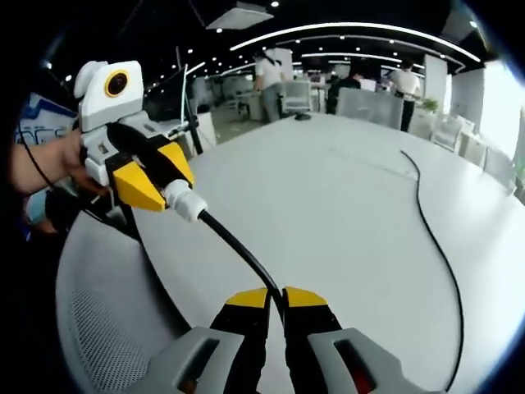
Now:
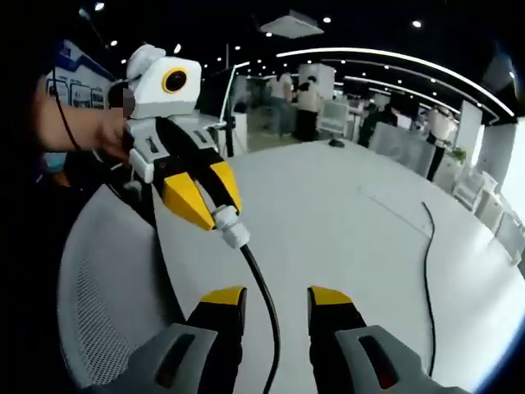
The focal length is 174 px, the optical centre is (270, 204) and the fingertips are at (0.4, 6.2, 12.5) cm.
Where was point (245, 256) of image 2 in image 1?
[211, 225]
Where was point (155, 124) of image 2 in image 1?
[106, 130]
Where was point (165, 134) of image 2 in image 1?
[114, 135]
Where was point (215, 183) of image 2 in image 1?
[163, 163]
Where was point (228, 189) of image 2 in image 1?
[177, 166]
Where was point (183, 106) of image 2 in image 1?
[130, 106]
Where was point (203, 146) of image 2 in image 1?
[152, 135]
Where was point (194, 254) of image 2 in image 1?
[179, 254]
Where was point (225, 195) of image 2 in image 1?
[174, 172]
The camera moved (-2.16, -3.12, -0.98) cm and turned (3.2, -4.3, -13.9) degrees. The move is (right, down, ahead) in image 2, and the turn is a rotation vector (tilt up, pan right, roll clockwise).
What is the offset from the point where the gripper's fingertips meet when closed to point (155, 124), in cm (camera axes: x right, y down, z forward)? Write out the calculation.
Same point in image 1: (106, 130)
Lens distortion: too large to triangulate
Depth ≈ 13.2 cm
Right of the camera ≈ -11.5 cm
Down from the camera ≈ -8.0 cm
From the fingertips = (right, down, depth) − fingertips = (-11.5, -8.0, 13.2) − (0.4, 6.2, 12.5) = (-11.9, -14.2, 0.7) cm
Between the fingers? no
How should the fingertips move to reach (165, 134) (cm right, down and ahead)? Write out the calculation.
Same point in image 1: (114, 135)
Lens distortion: too large to triangulate
Depth ≈ 14.4 cm
Right of the camera ≈ -10.8 cm
Down from the camera ≈ -7.2 cm
From the fingertips = (right, down, depth) − fingertips = (-10.8, -7.2, 14.4) − (0.4, 6.2, 12.5) = (-11.2, -13.4, 1.9) cm
Between the fingers? no
